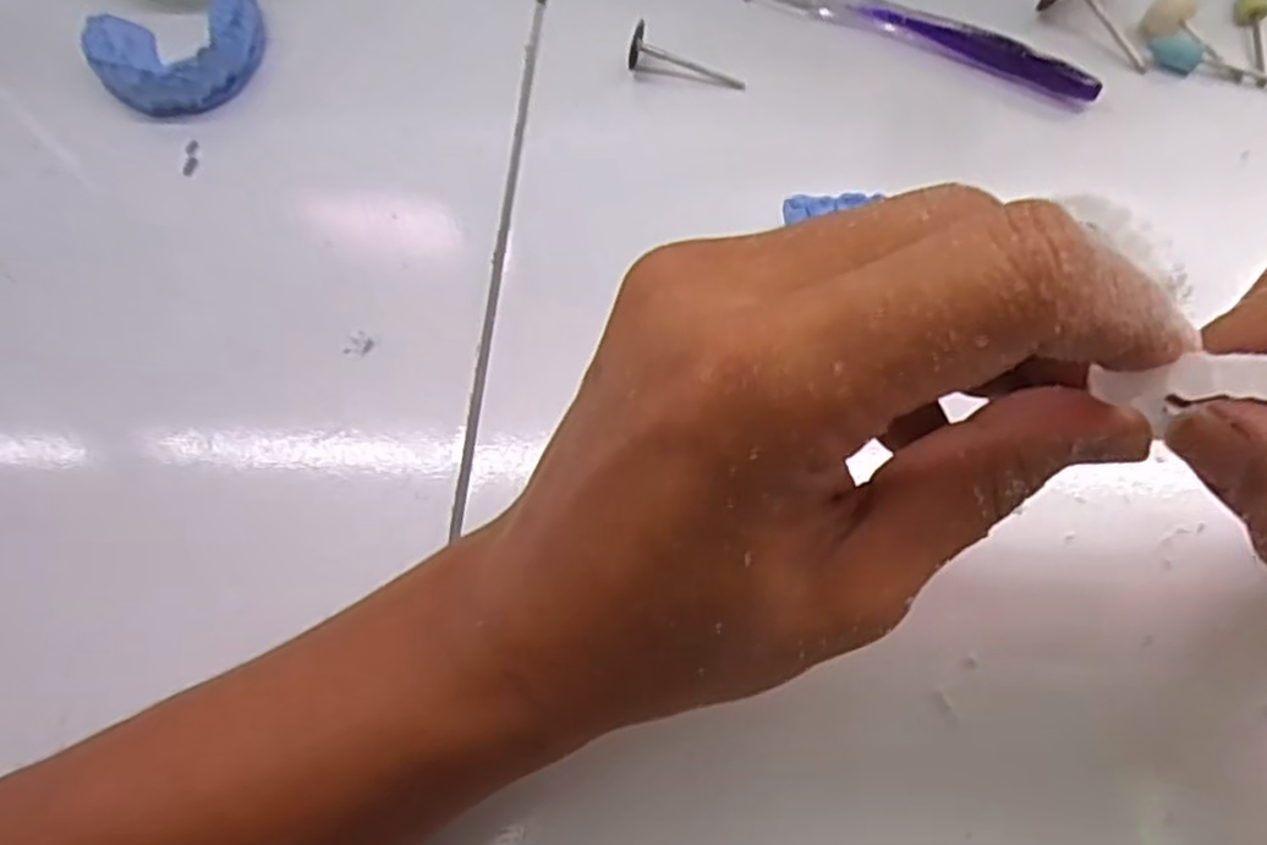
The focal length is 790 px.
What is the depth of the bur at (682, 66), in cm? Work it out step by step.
Edges: (636, 22), (744, 90)
Actual size ~ 4.9 cm
Size in the image = sqrt((744 - 636)**2 + (90 - 22)**2) = 128 px
Depth = focal length * actual size / size in the image = 790 * 4.9 / 128 = 30.2 cm
